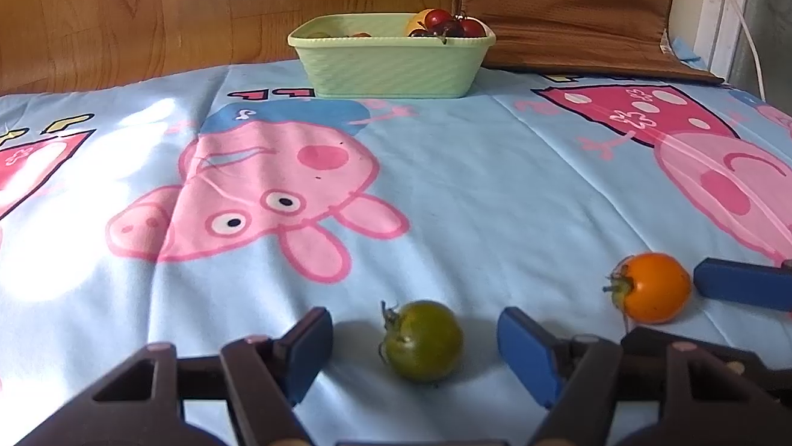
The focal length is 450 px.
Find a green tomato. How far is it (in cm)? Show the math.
Position in the image: (422, 346)
Edges: (421, 301), (421, 383)
Apparent span = 383 - 301 = 82 px
Physical span: about 2.7 cm
Distance = focal length * physical span / apparent span = 450 * 2.7 / 82 = 14.8 cm
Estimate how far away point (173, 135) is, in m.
0.290
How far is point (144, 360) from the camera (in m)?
0.081
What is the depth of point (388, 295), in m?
0.178
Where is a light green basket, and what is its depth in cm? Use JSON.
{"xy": [388, 64], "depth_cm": 33.8}
